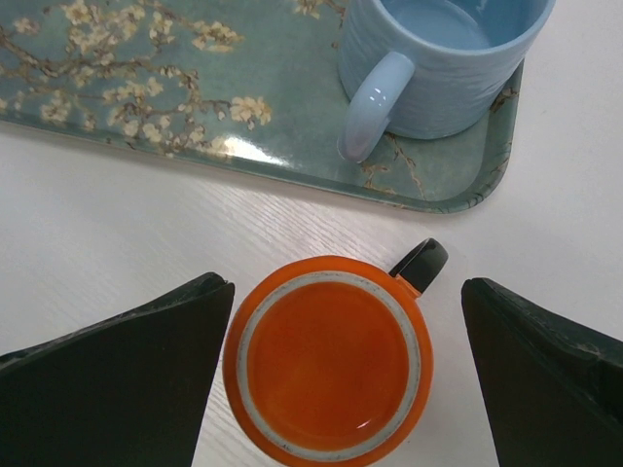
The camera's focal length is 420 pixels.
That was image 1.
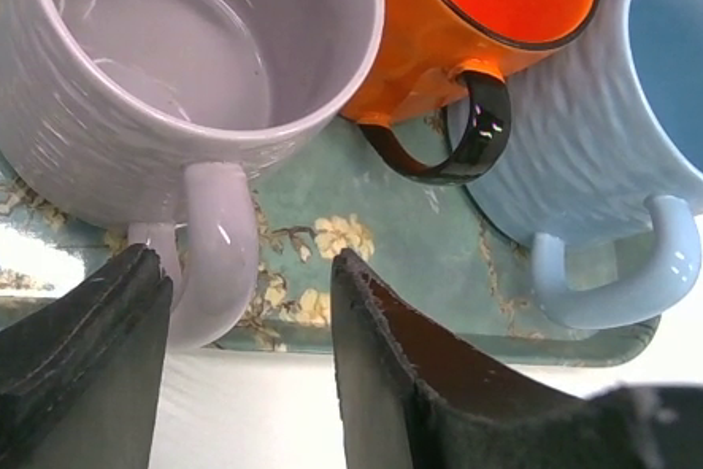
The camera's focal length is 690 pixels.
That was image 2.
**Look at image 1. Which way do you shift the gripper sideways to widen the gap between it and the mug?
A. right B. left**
B

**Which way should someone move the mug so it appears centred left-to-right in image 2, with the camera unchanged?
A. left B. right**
B

